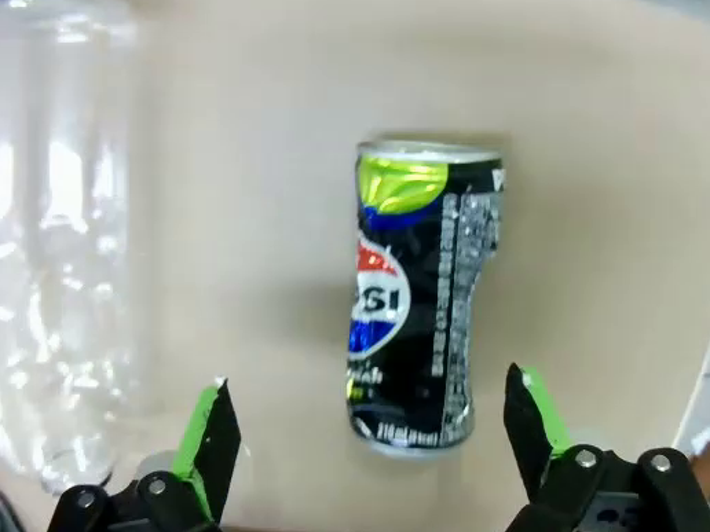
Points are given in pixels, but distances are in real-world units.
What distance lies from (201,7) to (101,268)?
13.1 centimetres

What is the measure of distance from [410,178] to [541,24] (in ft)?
0.305

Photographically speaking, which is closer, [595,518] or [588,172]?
[595,518]

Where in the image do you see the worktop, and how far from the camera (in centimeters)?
(597, 70), 17.6 centimeters

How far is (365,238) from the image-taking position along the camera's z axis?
164mm

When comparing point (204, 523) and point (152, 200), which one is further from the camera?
point (152, 200)

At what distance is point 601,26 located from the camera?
17.0cm

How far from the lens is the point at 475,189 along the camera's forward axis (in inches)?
5.90

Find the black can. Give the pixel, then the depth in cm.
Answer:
[417,296], 16.5 cm

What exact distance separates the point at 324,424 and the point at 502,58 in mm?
181

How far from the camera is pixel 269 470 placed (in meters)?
0.245

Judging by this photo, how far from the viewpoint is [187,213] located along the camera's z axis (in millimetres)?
210

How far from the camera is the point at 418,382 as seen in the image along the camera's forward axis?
17.1cm

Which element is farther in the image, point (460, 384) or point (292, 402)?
point (292, 402)

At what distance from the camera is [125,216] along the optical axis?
213 millimetres

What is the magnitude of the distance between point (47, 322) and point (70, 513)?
0.610 ft

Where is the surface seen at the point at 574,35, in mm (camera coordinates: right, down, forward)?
(88, -93, 173)

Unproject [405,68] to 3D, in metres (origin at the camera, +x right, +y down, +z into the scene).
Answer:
(0.020, -0.077, 0.185)

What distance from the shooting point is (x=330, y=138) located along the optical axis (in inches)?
7.69
